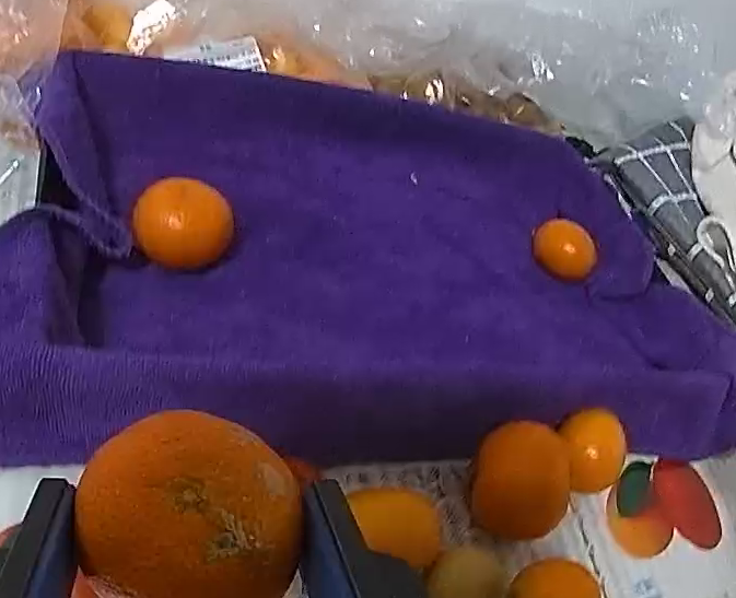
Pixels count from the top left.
Q1. Taking depth into account, what's the distance between the spot at pixel [225, 233] and the spot at pixel [460, 578] (m)? A rough figure will do.
A1. 0.16

Q2. Depth estimate for the spot at pixel [225, 233], please. Use m. A rough figure will do.
A2. 0.26

Q3. Between the spot at pixel [622, 408] and the spot at pixel [503, 384], how far is it (m)? A rough figure will do.
A3. 0.08

Q4. Tell me how far it is between the spot at pixel [478, 166] and the spot at pixel [665, 145]. Use m. A rough figure will do.
A4. 0.19

Q5. How far back from the lens is the spot at pixel [478, 166] (m)? A rough figure will do.
A5. 0.42

Q6. Can you tell how far the spot at pixel [665, 145] is from the camera (m)? A rough figure will do.
A6. 0.50

